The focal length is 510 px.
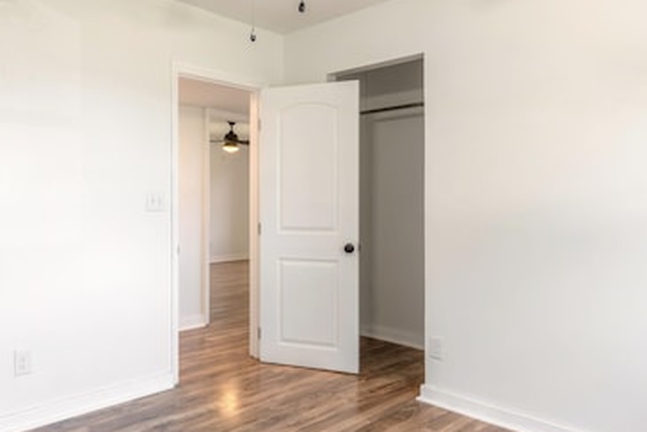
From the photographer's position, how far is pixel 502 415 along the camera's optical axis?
301cm

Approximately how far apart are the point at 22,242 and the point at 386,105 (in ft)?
10.3

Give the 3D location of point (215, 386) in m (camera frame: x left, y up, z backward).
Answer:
(0.73, -1.14, -3.36)

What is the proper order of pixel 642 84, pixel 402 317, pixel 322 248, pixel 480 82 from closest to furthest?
pixel 642 84 < pixel 480 82 < pixel 322 248 < pixel 402 317

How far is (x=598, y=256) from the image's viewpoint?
2.71m

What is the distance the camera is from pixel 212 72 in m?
3.53

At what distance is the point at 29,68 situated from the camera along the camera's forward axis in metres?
2.60

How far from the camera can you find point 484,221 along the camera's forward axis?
3.08 meters

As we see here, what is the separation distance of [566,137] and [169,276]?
98.0 inches

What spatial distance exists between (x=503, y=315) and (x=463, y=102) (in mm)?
1275

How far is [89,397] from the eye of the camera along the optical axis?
9.55ft

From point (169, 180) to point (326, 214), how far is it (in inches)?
45.5

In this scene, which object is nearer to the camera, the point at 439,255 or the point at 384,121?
the point at 439,255

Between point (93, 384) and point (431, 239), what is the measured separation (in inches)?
89.1

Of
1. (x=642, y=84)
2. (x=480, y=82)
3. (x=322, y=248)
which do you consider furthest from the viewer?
(x=322, y=248)

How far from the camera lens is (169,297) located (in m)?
3.32

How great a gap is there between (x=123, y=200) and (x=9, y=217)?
0.67m

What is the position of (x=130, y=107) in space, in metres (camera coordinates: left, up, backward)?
(1.23, 0.69, -3.07)

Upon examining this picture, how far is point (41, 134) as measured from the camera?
2.67 meters

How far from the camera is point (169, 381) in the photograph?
3.29 metres

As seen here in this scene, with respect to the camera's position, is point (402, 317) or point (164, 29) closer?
point (164, 29)

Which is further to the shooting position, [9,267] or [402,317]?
[402,317]

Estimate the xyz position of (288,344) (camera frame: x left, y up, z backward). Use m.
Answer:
(0.28, -0.97, -3.86)
